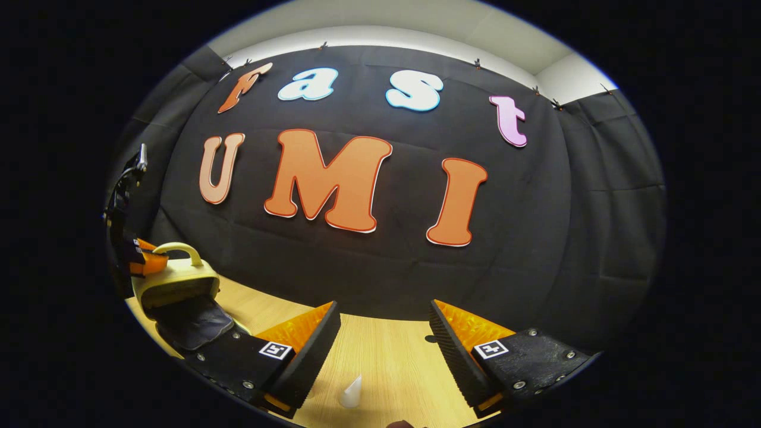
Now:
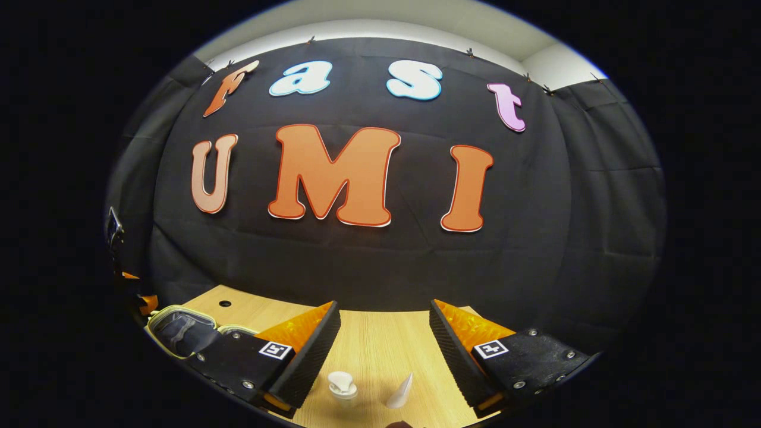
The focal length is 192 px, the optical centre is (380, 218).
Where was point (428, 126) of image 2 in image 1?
[422, 137]
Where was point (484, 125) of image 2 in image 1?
[481, 138]
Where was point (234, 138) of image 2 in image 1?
[241, 137]
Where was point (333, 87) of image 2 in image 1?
[336, 94]
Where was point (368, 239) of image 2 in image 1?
[353, 244]
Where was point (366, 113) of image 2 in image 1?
[363, 121]
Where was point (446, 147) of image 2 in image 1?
[438, 160]
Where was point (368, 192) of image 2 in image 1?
[356, 199]
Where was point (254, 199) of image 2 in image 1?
[253, 195]
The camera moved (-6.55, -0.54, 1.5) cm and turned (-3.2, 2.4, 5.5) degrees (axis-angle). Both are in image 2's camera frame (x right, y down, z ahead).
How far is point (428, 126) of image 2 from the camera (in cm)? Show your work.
Same point in image 1: (422, 137)
Lens distortion: too large to triangulate
Depth ≈ 49.6 cm
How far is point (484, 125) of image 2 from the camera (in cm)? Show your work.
Same point in image 1: (481, 138)
Lens distortion: too large to triangulate
Depth ≈ 50.9 cm
